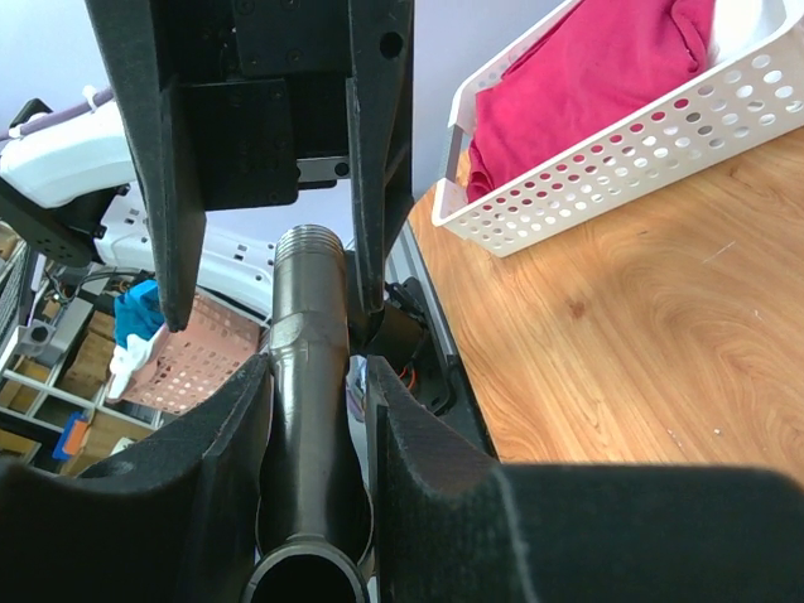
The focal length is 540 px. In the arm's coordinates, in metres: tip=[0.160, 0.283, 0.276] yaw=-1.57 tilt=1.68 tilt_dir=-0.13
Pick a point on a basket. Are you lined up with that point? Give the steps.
Basket: pixel (761, 95)
Where the gripper would land if lowered straight down: below the image
Gap right in the image ≈ 0.168 m
Gap up in the image ≈ 0.233 m
Image right, in the arm's axes = (cos(yaw), sin(yaw)) = (cos(-1.57), sin(-1.57)) = (0.001, -1.000)
Image up, in the arm's axes = (-sin(yaw), cos(yaw)) = (1.000, 0.001)
Move = gap right · image right + gap up · image up = 0.168 · (0.001, -1.000) + 0.233 · (1.000, 0.001) = (0.233, -0.168) m
New position = tip + move = (0.160, 0.283) + (0.233, -0.168) = (0.393, 0.115) m
Distance to move = √(0.233² + (-0.168)²) = 0.287 m
Lined up (within 0.02 m)? 0.287 ≥ 0.02, so no
